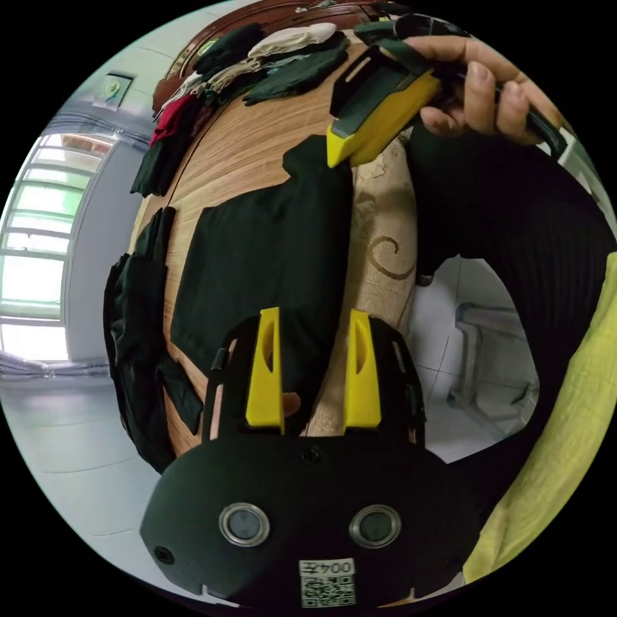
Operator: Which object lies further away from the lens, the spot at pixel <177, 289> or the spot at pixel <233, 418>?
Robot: The spot at pixel <177, 289>, by depth.
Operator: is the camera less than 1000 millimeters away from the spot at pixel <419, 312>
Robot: yes
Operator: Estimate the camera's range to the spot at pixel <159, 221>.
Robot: I'd estimate 442 millimeters.
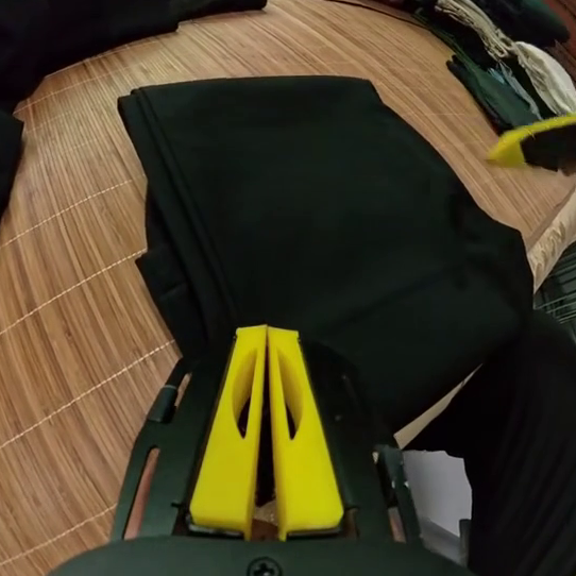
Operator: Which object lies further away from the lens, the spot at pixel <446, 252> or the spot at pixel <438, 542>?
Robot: The spot at pixel <438, 542>, by depth.
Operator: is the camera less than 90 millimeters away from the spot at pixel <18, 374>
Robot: no
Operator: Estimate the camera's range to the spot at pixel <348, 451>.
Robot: I'd estimate 71 millimeters.
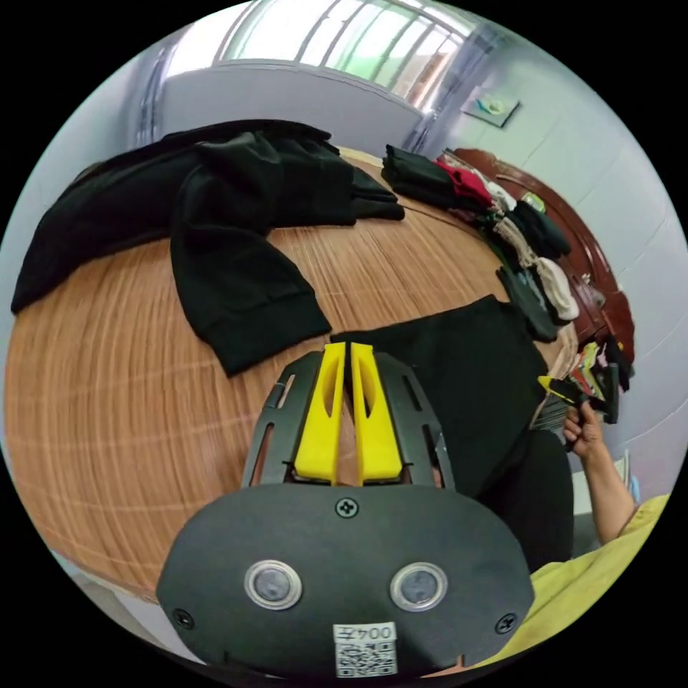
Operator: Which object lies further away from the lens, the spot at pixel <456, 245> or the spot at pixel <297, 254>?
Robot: The spot at pixel <456, 245>, by depth.
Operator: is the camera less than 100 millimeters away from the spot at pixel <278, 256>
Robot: no
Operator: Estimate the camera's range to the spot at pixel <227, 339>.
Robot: I'd estimate 202 millimeters.
